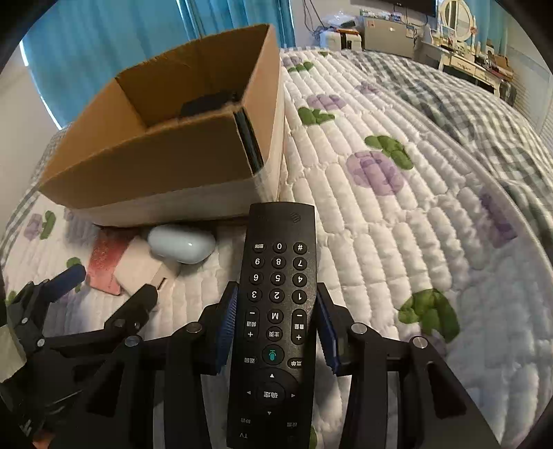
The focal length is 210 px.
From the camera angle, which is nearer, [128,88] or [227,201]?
[227,201]

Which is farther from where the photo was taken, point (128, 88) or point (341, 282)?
point (128, 88)

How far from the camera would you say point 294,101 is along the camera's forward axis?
0.22m

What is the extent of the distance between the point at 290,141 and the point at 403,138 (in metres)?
0.10

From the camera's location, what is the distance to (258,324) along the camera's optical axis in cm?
9.7

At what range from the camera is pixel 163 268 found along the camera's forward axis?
0.485 feet

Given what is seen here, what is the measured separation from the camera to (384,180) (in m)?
0.14

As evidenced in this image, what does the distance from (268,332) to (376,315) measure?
0.07 m

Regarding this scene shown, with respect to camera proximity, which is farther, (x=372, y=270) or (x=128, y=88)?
(x=128, y=88)

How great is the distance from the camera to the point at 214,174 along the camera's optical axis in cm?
10.4

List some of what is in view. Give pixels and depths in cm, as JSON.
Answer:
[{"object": "black remote control", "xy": [276, 310], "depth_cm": 10.0}]

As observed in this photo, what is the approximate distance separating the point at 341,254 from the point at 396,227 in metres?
0.04

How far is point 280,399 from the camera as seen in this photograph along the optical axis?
76 mm

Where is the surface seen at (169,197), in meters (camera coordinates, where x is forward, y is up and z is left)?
(0.120, 0.022, 0.066)

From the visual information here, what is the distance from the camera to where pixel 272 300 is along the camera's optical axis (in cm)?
10.3

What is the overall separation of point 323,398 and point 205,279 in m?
0.12

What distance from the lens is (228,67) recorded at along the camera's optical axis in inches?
7.32

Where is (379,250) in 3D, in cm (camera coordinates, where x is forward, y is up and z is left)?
(12.3, -1.1, -6.5)
